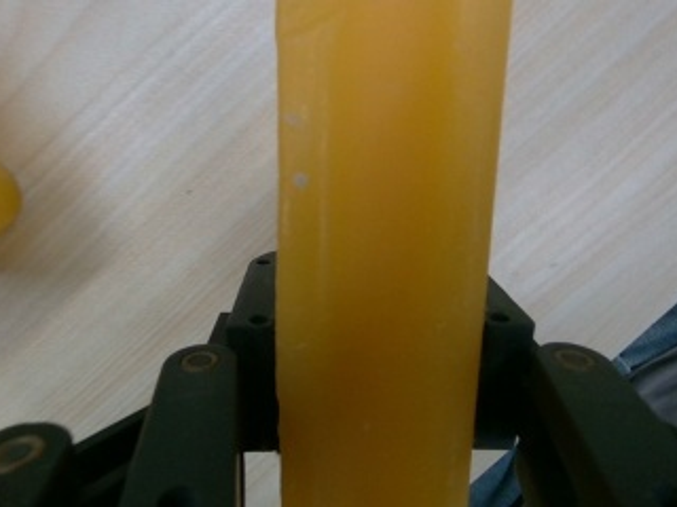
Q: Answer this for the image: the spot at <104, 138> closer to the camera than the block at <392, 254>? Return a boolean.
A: false
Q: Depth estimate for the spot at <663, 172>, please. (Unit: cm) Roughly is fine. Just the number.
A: 21
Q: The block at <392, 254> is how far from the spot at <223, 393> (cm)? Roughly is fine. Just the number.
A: 3
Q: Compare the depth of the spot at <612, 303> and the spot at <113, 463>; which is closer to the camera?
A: spot at <113, 463>
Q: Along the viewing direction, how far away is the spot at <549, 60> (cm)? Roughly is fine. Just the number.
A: 19
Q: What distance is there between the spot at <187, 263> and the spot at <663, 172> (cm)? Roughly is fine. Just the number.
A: 21
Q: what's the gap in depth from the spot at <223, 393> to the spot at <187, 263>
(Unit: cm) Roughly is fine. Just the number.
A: 11
